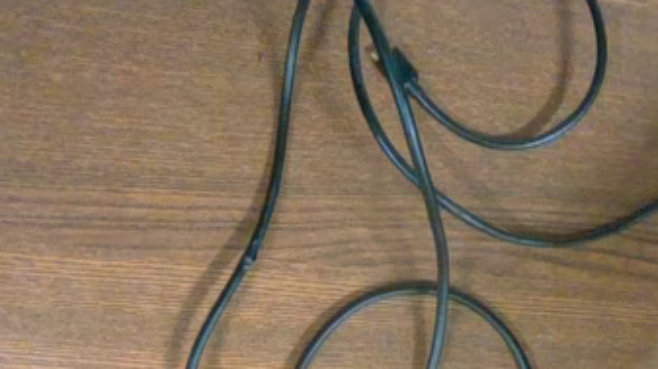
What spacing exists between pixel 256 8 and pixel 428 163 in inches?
5.10

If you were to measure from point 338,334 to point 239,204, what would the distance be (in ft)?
0.289

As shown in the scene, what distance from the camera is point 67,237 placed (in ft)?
1.099

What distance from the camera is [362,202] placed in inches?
13.78

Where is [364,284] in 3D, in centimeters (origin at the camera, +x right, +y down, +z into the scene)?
(1.9, 5.4, 34.1)

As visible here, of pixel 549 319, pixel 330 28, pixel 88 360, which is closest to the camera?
pixel 88 360

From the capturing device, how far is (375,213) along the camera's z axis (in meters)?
0.349

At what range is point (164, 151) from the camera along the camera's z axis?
0.348 metres

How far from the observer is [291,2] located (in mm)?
370

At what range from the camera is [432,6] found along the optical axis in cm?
37.6

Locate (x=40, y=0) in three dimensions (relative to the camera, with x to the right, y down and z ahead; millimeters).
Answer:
(-155, -98, 359)

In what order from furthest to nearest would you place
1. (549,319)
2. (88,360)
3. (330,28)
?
(330,28), (549,319), (88,360)

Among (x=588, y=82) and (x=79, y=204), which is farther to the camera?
(x=588, y=82)

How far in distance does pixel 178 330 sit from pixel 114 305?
3.5 cm

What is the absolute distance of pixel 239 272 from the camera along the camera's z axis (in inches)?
13.09

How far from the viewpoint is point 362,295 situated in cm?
33.9

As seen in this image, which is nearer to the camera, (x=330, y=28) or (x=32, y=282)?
(x=32, y=282)

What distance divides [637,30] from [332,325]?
0.256 m

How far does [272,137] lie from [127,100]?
7.9 centimetres

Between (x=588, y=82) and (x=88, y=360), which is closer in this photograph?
(x=88, y=360)

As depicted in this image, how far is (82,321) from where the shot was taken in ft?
1.073

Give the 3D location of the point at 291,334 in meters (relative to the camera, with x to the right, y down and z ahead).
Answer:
(-0.019, 0.080, 0.333)

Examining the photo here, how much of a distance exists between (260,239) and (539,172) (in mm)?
163
